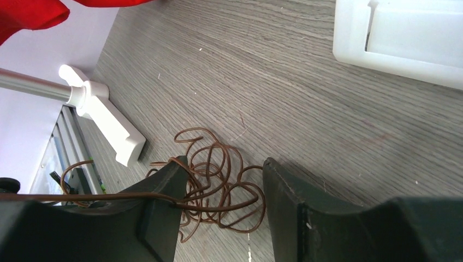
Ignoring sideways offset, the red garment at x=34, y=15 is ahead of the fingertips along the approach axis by 123 mm.
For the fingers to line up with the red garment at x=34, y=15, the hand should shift 161 mm to the left.
